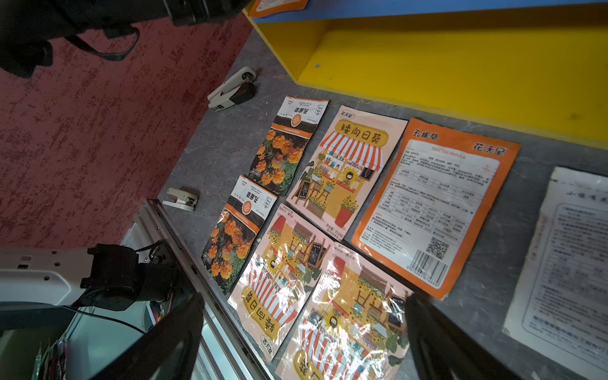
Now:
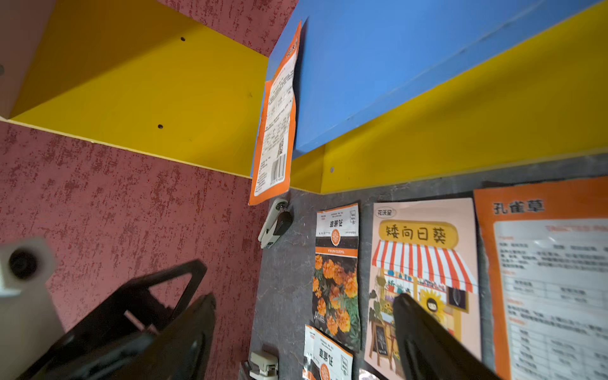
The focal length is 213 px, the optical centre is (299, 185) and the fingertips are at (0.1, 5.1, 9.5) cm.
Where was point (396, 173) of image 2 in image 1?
[369, 90]
